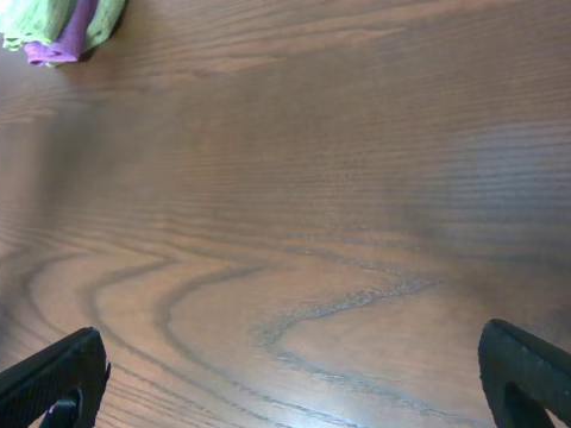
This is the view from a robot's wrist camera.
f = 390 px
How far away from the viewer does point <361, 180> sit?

24.8 centimetres

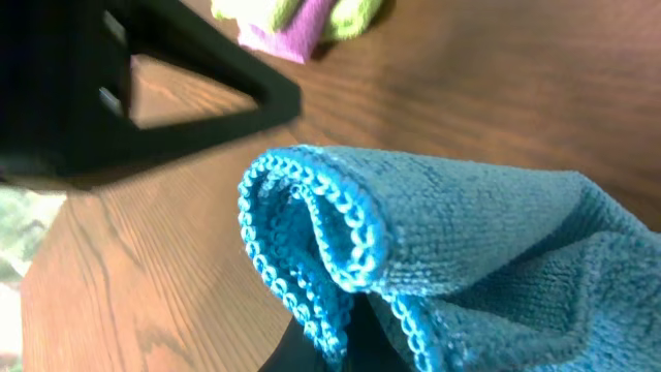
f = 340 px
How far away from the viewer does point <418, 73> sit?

22.1 centimetres

